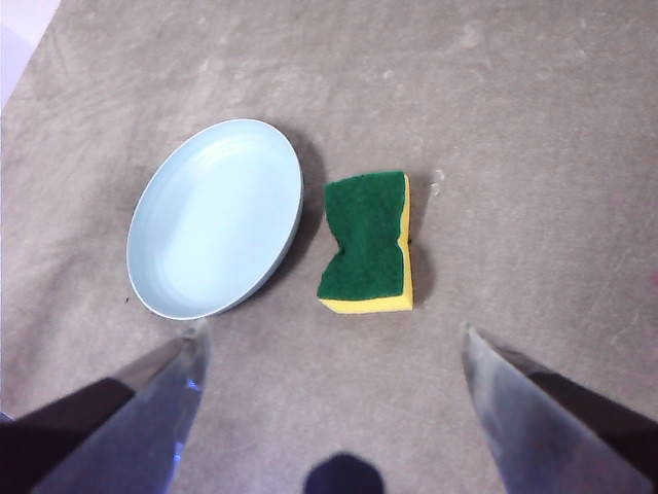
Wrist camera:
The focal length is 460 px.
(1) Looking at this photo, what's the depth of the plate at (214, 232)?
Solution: about 44.7 cm
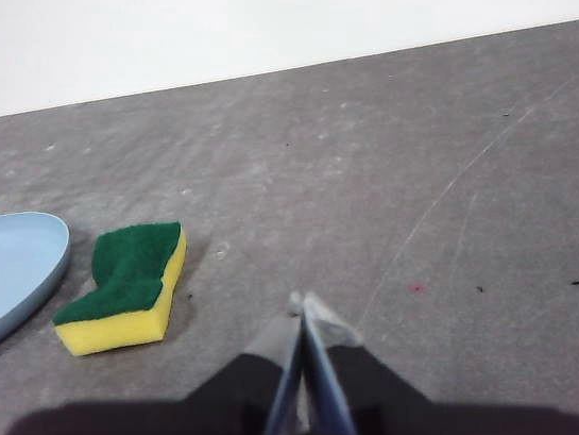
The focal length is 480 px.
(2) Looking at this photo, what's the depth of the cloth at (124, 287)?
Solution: about 31.6 cm
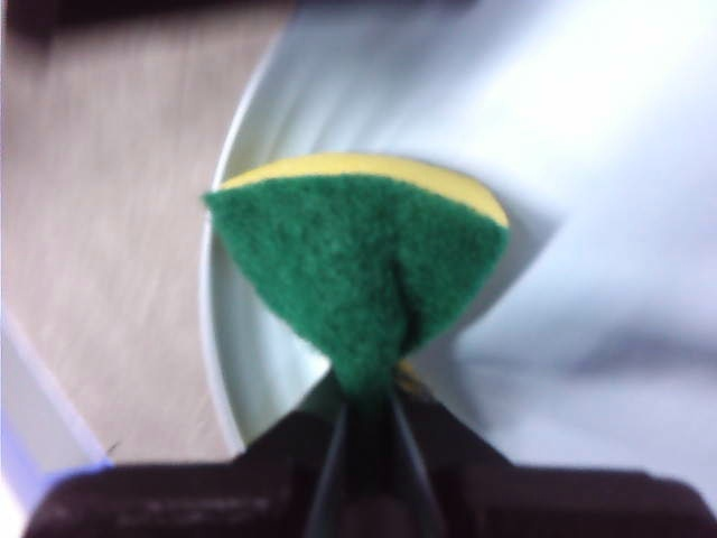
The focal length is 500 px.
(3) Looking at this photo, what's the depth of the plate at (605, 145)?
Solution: about 16.0 cm
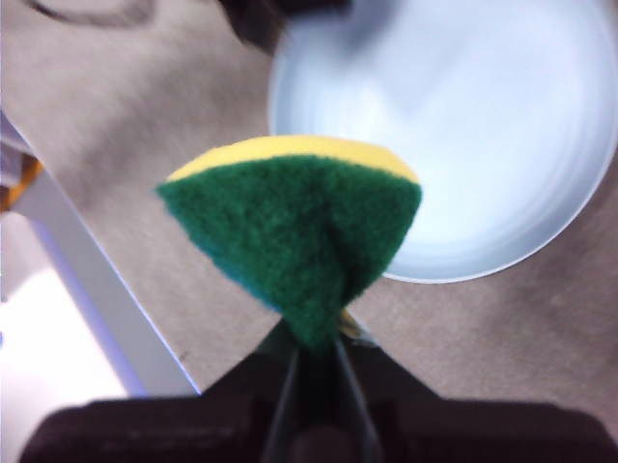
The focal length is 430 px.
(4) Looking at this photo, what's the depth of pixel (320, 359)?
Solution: about 10.3 cm
